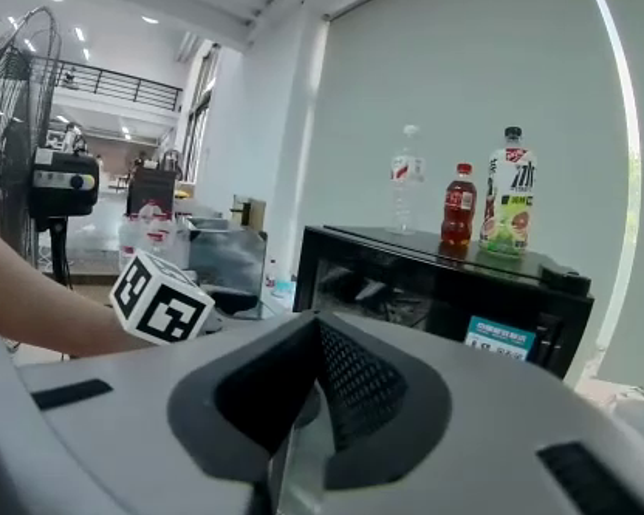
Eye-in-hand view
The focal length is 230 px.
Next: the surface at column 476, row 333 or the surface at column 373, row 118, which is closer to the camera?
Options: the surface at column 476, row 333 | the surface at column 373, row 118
the surface at column 476, row 333
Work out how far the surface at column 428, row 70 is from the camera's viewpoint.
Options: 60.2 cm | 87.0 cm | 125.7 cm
87.0 cm
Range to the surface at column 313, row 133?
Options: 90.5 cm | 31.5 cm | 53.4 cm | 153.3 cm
153.3 cm
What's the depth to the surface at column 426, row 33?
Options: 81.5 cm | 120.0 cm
81.5 cm
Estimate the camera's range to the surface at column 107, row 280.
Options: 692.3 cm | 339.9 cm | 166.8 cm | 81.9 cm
166.8 cm
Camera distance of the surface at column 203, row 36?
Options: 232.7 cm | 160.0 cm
160.0 cm
